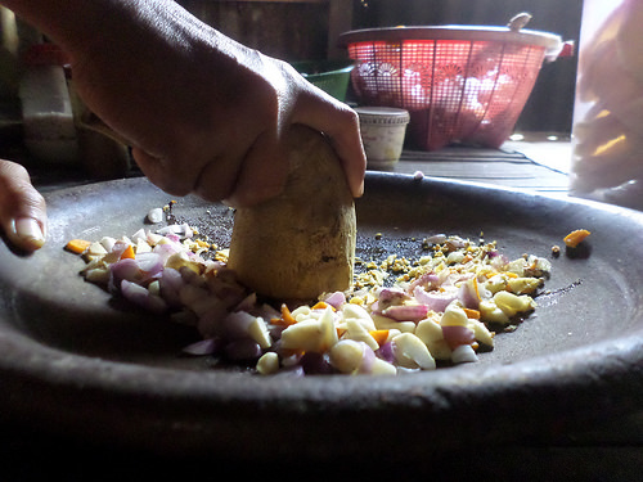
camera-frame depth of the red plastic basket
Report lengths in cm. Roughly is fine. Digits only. 110
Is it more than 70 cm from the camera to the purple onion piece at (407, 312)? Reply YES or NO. NO
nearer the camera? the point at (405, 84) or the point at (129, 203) point at (129, 203)
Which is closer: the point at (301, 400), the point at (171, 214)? point at (301, 400)
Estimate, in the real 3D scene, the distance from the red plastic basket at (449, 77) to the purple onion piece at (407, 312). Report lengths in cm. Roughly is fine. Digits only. 71
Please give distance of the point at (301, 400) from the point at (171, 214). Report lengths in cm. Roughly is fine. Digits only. 35
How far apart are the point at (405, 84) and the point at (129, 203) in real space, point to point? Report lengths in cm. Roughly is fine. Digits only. 61
